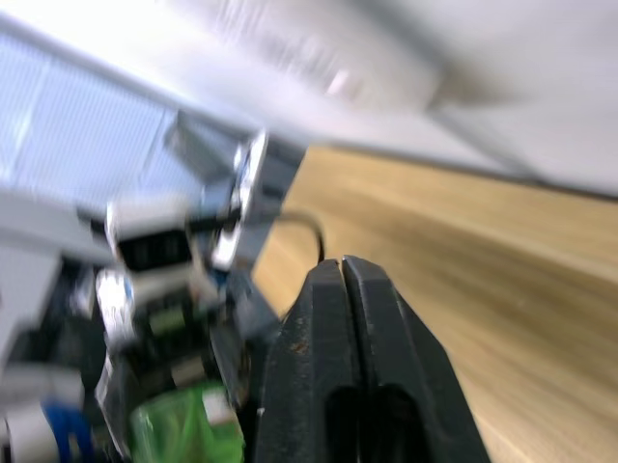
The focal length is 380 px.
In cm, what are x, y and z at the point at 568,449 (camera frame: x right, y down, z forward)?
(17.3, 14.5, 25.0)

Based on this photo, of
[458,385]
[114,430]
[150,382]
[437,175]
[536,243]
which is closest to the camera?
[458,385]

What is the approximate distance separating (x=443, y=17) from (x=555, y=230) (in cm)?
20.7

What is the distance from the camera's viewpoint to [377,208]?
0.482 metres

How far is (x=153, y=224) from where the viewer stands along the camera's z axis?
210mm

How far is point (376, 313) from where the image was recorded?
0.070m

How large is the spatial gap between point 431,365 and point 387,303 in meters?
0.014

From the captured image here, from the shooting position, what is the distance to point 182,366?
23.0 cm

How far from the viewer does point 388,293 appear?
76 millimetres

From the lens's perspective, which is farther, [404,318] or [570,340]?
[570,340]

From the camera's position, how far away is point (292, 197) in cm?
71.9

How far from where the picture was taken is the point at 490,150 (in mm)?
332

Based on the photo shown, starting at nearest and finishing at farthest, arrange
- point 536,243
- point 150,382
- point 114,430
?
point 114,430 < point 150,382 < point 536,243

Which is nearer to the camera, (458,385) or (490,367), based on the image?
(458,385)

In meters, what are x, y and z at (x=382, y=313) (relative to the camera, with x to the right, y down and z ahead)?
(0.014, 0.015, 0.070)

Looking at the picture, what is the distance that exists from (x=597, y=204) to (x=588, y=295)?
2.80 inches

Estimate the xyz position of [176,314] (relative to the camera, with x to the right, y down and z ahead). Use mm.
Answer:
(-79, 49, 221)

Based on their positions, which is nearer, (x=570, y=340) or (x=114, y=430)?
(x=114, y=430)

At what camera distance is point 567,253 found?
0.936 ft

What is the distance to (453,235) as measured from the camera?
374 mm

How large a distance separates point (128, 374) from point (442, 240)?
301 millimetres

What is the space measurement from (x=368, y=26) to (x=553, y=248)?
230 mm

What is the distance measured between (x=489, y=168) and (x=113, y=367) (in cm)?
35.6
